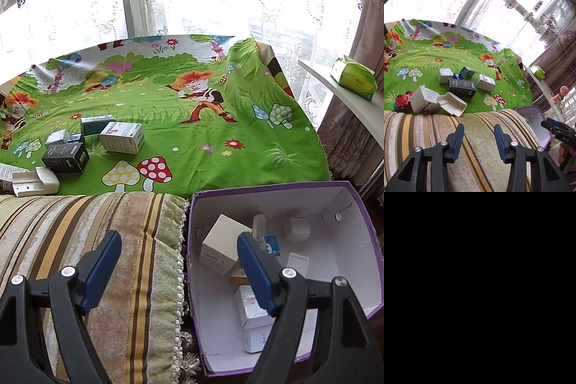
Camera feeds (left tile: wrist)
Pixel x=114, y=227 closer than 9 cm to the lens?

No.

quick q: pixel x=161, y=96 under 30 cm from the cam?

No.

how far behind pixel x=160, y=260, depth-wise, is pixel x=252, y=207? [centimetres] Roughly is fine.

~13 cm.

Estimate the camera's range to pixel x=223, y=174. [centimetres] Roughly is fine.

~29 cm.

Guess how far pixel x=311, y=88 is from the lens. [centimetres] Roughly is fine.

~72 cm.

